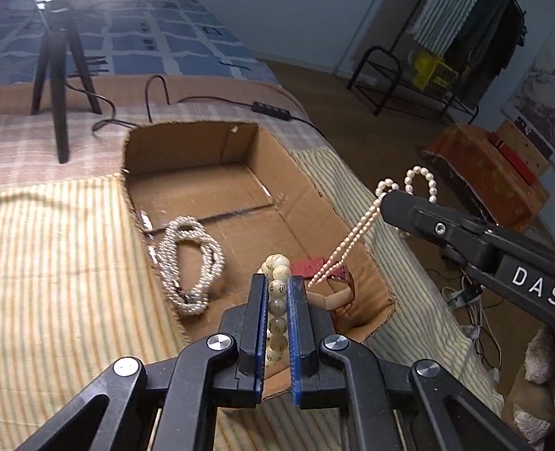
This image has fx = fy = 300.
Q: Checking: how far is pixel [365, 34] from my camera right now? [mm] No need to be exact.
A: 1749
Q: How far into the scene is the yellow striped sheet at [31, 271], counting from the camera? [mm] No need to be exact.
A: 191
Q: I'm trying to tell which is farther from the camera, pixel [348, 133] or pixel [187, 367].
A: pixel [348, 133]
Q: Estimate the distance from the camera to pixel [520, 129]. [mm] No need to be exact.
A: 1318
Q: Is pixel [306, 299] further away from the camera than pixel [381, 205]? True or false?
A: False.
